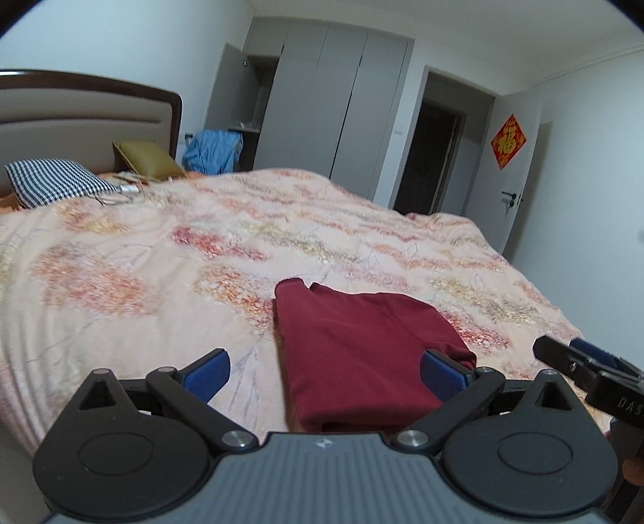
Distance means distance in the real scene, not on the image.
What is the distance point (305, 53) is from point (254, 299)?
3172mm

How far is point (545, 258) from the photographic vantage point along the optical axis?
6.643 feet

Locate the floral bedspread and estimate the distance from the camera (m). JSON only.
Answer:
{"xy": [161, 250], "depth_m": 0.542}

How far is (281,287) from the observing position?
0.457 metres

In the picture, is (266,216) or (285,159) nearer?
(266,216)

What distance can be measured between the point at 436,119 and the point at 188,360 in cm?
486.0

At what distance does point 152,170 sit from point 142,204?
91.3 cm

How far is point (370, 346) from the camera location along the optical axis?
359 mm

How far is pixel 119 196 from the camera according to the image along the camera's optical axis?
70.8cm

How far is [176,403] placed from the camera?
7.2 cm

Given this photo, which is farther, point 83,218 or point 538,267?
point 538,267

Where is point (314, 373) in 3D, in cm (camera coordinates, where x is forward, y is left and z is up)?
(28.3, 1.1, -9.2)

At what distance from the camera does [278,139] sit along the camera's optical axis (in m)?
2.873

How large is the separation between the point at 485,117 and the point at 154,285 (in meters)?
4.620

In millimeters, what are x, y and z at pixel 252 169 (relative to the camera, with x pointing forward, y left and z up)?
(3008, 793, 1186)

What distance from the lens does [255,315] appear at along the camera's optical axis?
0.425 meters

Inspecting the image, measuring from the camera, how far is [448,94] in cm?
330.1

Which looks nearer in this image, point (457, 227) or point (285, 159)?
point (457, 227)
